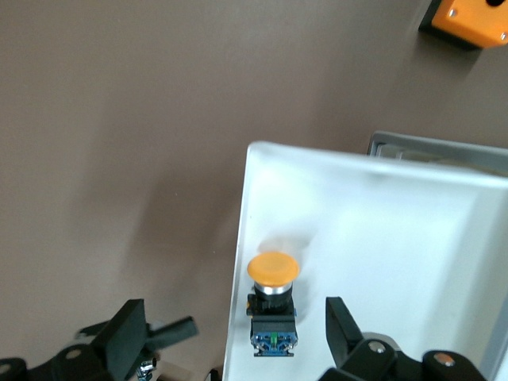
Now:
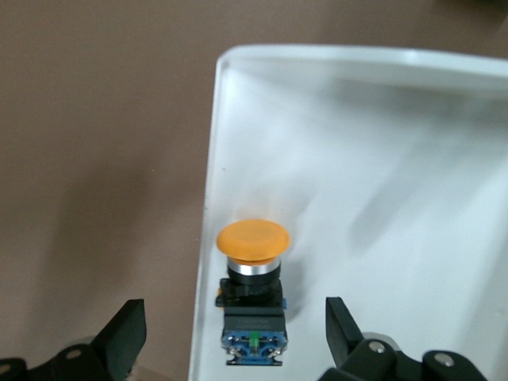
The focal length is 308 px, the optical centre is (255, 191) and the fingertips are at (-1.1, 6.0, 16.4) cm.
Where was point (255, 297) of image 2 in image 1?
[275, 309]
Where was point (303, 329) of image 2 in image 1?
[308, 329]
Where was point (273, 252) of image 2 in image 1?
[288, 278]
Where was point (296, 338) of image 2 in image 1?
[303, 336]
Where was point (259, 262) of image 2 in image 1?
[278, 285]
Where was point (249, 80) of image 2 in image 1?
[270, 157]
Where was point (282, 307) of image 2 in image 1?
[293, 315]
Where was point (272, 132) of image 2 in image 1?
[286, 190]
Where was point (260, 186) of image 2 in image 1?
[277, 228]
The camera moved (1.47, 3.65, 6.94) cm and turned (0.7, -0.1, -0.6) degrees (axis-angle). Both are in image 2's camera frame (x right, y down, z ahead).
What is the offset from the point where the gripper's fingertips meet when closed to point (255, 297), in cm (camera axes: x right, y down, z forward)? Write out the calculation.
Match in image 1: (275, 309)
Lens distortion: small
Without the rotation = (275, 309) rotated by (-0.7, 0.1, 0.6) degrees = (274, 314)
Shift in x = 274 - 255 = 19 px
Pixels from centre = 274 - 255 = 19 px
Depth = (focal length · move right - pixels from centre · move ahead) / shift = (308 · 1.47 - 19 · 6.94) / 19 = (452.76 - 131.86) / 19 = 320.9 / 19 = 16.9 cm
Right of the camera = (x - centre x) · depth / focal length = (255 - 255) · 16.9 / 308 = 0.0 cm
Down from the camera = (y - centre y) · depth / focal length = (297 - 191) · 16.9 / 308 = 5.8 cm
Offset = (right, down, depth) - fingertips = (0.0, 5.8, 16.9) - (-1.1, 6.0, 16.4) = (1.1, -0.2, 0.5) cm
Is that point where the fingertips would close? maybe
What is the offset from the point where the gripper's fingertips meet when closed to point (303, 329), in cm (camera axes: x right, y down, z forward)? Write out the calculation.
Match in image 1: (308, 329)
Lens distortion: small
Without the rotation = (308, 329) rotated by (-0.7, 0.1, 0.6) degrees = (307, 334)
Shift in y = 334 - 329 = 5 px, too small to triangulate
Depth ≈ 21.3 cm
Right of the camera = (x - centre x) · depth / focal length = (303 - 255) · 21.3 / 308 = 3.3 cm
Down from the camera = (y - centre y) · depth / focal length = (329 - 191) · 21.3 / 308 = 9.5 cm
Offset = (right, down, depth) - fingertips = (3.3, 9.5, 21.3) - (-1.1, 6.0, 16.4) = (4.4, 3.5, 4.9) cm
Is that point where the fingertips would close? no
